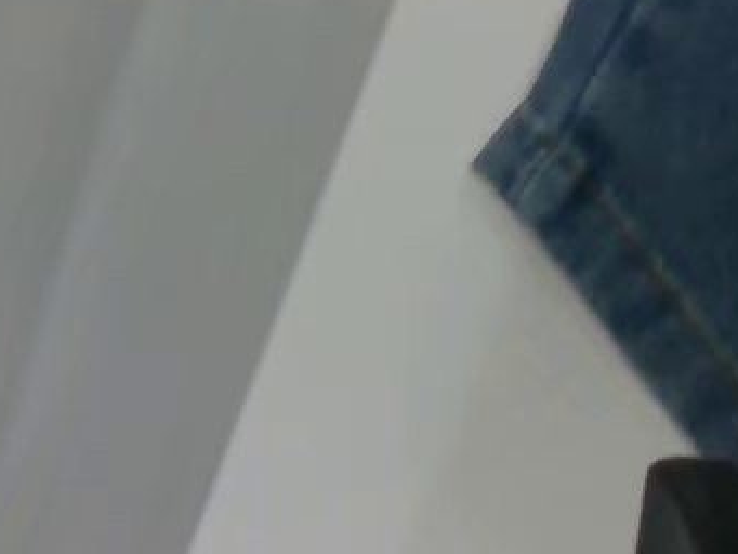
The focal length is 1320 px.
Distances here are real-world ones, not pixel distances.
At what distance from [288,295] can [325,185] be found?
2.9 cm

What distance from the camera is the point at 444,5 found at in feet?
1.03

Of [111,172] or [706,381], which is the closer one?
[706,381]

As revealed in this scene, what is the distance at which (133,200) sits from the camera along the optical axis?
0.36 metres

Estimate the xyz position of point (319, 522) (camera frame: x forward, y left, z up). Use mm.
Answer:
(314, 12, -58)

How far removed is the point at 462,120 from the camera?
307 mm

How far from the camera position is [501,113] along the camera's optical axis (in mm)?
301

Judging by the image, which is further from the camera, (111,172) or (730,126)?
(111,172)

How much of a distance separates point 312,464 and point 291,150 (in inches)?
3.18

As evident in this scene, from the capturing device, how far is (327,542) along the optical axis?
312 millimetres

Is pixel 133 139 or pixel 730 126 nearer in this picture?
pixel 730 126

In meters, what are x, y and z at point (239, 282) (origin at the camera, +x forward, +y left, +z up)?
(0.344, 0.034, -0.001)

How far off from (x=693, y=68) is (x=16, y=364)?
200mm

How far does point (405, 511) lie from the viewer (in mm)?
301

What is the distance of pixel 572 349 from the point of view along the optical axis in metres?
0.28

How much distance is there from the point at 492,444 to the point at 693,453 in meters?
0.04

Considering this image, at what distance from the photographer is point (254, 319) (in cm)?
33.9

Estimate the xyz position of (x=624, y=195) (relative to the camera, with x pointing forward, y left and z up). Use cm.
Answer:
(28.1, -5.3, 1.7)

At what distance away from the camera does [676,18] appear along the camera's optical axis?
27.9 centimetres

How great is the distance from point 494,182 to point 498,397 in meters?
0.05

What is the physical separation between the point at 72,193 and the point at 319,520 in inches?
5.06
